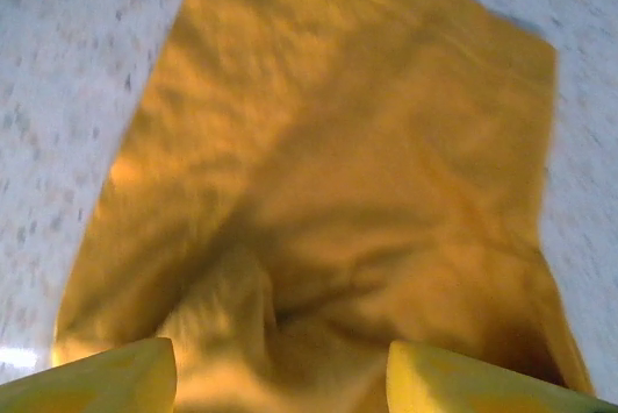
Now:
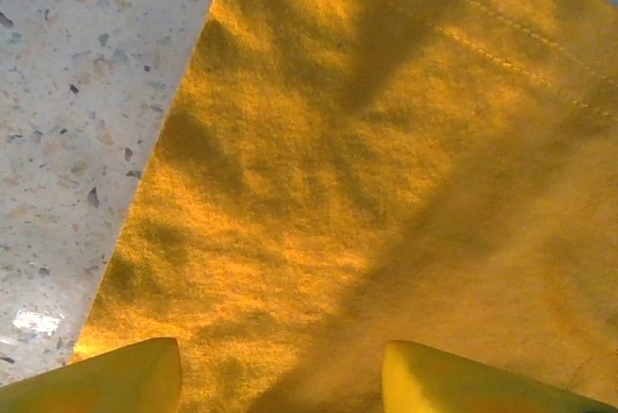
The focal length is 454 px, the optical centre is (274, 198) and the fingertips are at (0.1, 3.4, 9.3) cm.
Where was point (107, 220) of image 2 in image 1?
[136, 93]
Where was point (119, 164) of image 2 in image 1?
[144, 61]
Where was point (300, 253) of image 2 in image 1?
[254, 112]
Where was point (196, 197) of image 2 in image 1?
[191, 71]
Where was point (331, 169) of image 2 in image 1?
[273, 57]
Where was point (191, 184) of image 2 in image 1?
[188, 63]
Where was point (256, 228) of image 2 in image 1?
[227, 94]
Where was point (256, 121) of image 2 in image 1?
[228, 25]
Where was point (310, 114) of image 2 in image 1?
[259, 22]
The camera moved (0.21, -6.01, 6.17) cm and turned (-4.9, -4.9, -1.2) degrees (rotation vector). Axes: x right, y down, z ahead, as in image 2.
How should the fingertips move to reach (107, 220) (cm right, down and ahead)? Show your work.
Same point in image 1: (136, 93)
Lens distortion: small
Without the rotation = (136, 93) rotated by (4.9, 4.9, 1.2) degrees = (177, 51)
Parallax in y = 51 - 220 = -169 px
Pixels from centre = 51 - 198 = -147 px
Depth = (focal length * move down - pixels from centre * move ahead) / parallax = (454 * (-6.01) - (-147) * 6.17) / (-169) = (-2728.54 - (-906.99)) / (-169) = -1821.55 / (-169) = 10.8 cm
Right of the camera = (x - centre x) * depth / focal length = (107 - 274) * 10.8 / 454 = -4.0 cm
Down from the camera = (y - centre y) * depth / focal length = (220 - 198) * 10.8 / 454 = 0.5 cm
From the fingertips = (right, down, depth) - fingertips = (-4.0, 0.5, 10.8) - (0.1, 3.4, 9.3) = (-4.1, -2.9, 1.5) cm
If I closed now, would that point be between the fingertips? no
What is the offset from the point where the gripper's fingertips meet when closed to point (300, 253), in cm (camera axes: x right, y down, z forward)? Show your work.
Same point in image 1: (254, 112)
Lens distortion: small
Without the rotation = (254, 112) rotated by (4.9, 4.9, 1.2) degrees = (295, 71)
Parallax in y = 71 - 253 = -182 px
Pixels from centre = 71 - 198 = -127 px
Depth = (focal length * move down - pixels from centre * move ahead) / parallax = (454 * (-6.01) - (-127) * 6.17) / (-182) = (-2728.54 - (-783.59)) / (-182) = -1944.95 / (-182) = 10.7 cm
Right of the camera = (x - centre x) * depth / focal length = (300 - 274) * 10.7 / 454 = 0.6 cm
Down from the camera = (y - centre y) * depth / focal length = (253 - 198) * 10.7 / 454 = 1.3 cm
From the fingertips = (right, down, depth) - fingertips = (0.6, 1.3, 10.7) - (0.1, 3.4, 9.3) = (0.5, -2.1, 1.4) cm
If I closed now, would that point be between the fingertips? no
